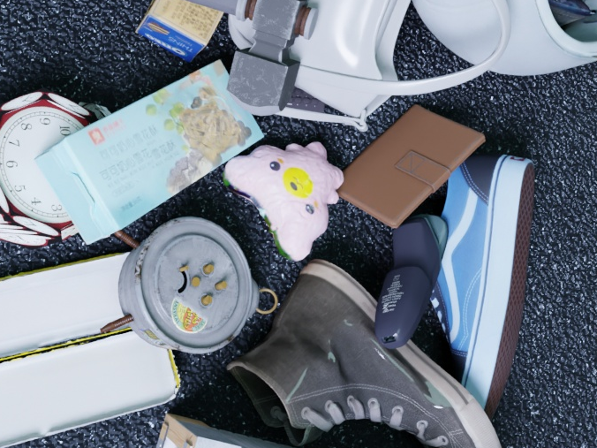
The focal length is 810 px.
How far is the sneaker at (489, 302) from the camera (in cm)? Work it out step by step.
Edges: (520, 157), (490, 418)
Actual size parallel to the image plane ≈ 23.4 cm
Apparent size = sqrt((520 - 490)^2 + (418 - 157)^2) = 263 px
Distance = focal length * actual size / apparent size = 810 * 23.4 / 263 = 72.1 cm
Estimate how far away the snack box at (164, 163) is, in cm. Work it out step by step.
Edges: (60, 203), (236, 100)
Actual size parallel to the image plane ≈ 15.7 cm
Apparent size = sqrt((236 - 60)^2 + (203 - 100)^2) = 204 px
Distance = focal length * actual size / apparent size = 810 * 15.7 / 204 = 62.3 cm
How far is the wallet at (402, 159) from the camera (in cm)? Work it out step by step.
Edges: (361, 210), (451, 120)
Actual size parallel to the image plane ≈ 11.2 cm
Apparent size = sqrt((451 - 361)^2 + (210 - 120)^2) = 127 px
Distance = focal length * actual size / apparent size = 810 * 11.2 / 127 = 71.4 cm
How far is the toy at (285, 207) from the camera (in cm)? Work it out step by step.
Edges: (233, 157), (310, 253)
Actual size parallel to the image plane ≈ 10.4 cm
Apparent size = sqrt((310 - 233)^2 + (253 - 157)^2) = 123 px
Distance = focal length * actual size / apparent size = 810 * 10.4 / 123 = 68.5 cm
